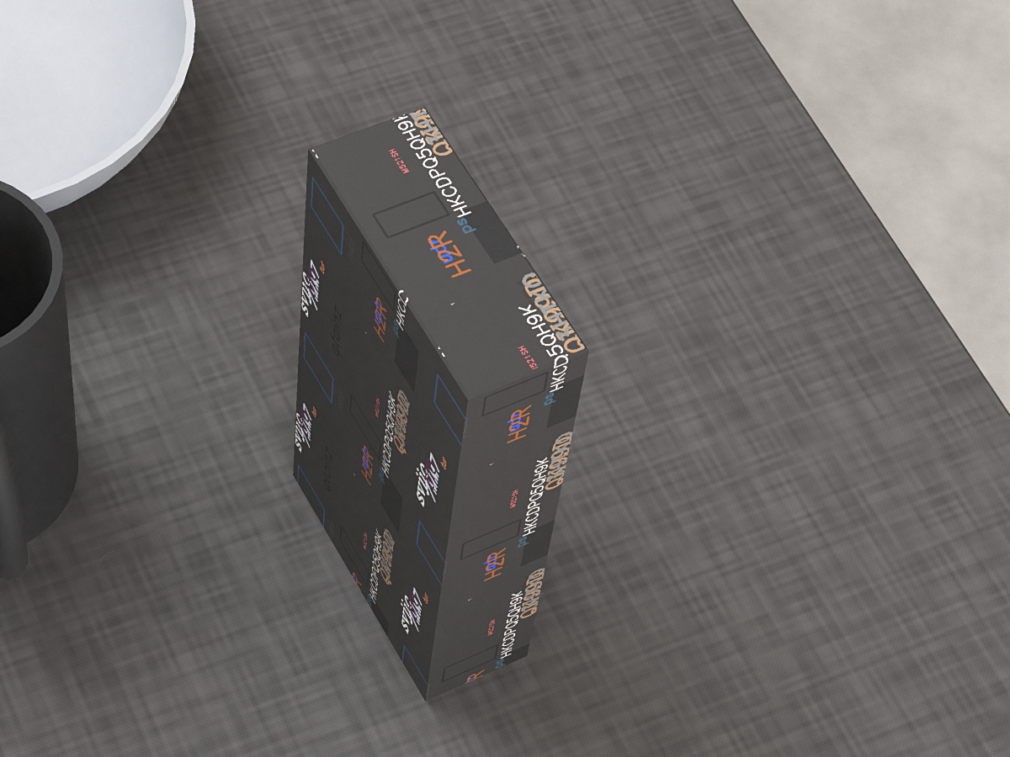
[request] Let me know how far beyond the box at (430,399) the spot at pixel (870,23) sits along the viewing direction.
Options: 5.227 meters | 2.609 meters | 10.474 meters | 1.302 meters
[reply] 1.302 meters
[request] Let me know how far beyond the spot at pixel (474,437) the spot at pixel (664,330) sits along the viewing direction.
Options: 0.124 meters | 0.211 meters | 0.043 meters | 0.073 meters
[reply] 0.211 meters
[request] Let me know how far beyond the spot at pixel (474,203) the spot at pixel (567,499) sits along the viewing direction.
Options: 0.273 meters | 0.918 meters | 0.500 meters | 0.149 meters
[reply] 0.149 meters
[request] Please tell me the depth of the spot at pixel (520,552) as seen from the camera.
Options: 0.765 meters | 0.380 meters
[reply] 0.765 meters
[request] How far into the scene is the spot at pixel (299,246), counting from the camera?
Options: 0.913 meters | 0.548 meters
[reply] 0.913 meters
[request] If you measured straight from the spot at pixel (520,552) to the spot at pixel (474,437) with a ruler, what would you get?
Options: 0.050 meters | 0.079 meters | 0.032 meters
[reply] 0.079 meters
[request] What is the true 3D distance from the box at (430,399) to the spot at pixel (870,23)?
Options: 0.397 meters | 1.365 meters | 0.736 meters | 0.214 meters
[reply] 1.365 meters
